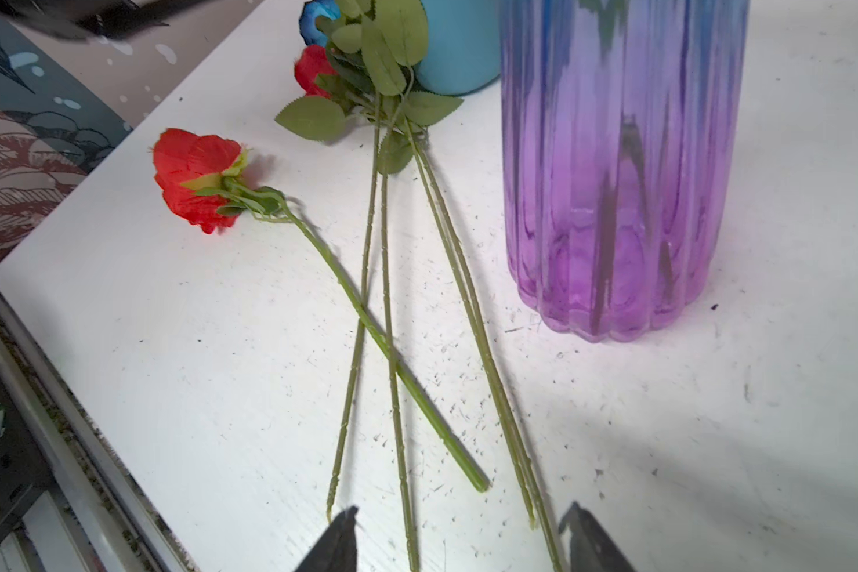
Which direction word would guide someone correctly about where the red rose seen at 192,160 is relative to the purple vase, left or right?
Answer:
left
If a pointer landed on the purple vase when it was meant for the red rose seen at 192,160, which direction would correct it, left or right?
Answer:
left
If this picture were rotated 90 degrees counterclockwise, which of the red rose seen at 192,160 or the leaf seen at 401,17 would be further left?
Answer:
the leaf
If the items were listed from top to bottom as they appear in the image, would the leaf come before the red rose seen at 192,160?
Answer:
yes
